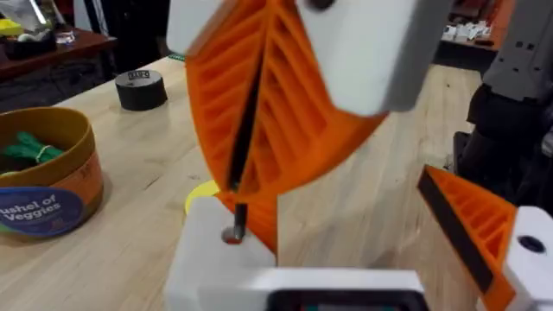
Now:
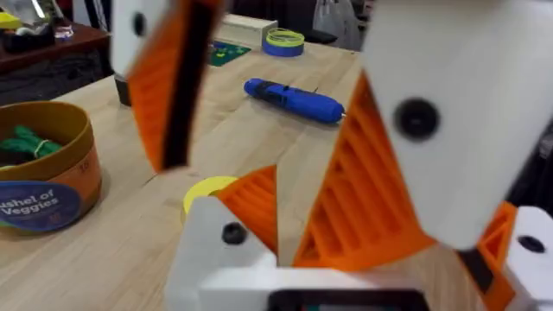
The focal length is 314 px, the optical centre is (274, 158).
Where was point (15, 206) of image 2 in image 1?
[17, 212]
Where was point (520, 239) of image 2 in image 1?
[520, 239]
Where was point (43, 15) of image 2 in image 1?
[44, 21]
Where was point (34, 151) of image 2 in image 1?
[36, 157]
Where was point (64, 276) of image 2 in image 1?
[67, 281]
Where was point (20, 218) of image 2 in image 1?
[23, 224]
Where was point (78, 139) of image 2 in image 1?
[79, 144]
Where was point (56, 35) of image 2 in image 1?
[57, 41]
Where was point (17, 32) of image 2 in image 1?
[19, 38]
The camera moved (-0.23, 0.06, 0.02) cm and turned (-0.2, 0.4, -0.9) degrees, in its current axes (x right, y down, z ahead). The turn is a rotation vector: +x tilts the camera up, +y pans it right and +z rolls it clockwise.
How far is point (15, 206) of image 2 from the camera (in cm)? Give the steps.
In image 1: (17, 212)
Lens distortion: small
Corrected for the turn = (17, 212) rotated by (0.2, -0.4, 0.9) degrees = (13, 207)
Disparity in x = 13 - 15 = -2 px, too small to triangulate
Depth ≈ 30.2 cm
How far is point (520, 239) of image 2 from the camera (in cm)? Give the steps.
In image 1: (520, 239)
Lens distortion: small
Corrected for the turn = (520, 239) rotated by (0.2, -0.4, 0.9) degrees = (515, 241)
Disparity in x = 515 - 520 = -5 px, too small to triangulate
Depth ≈ 13.6 cm
